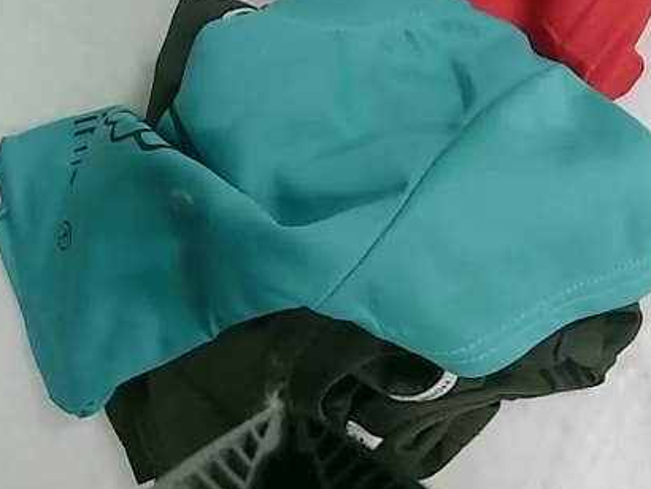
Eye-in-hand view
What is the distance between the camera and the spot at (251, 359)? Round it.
~26 cm.
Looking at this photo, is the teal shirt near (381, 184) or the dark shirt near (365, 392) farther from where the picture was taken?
The dark shirt.
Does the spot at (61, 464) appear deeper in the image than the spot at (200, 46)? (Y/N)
Y.
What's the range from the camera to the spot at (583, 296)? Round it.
~24 cm.
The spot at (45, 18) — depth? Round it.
~36 cm.
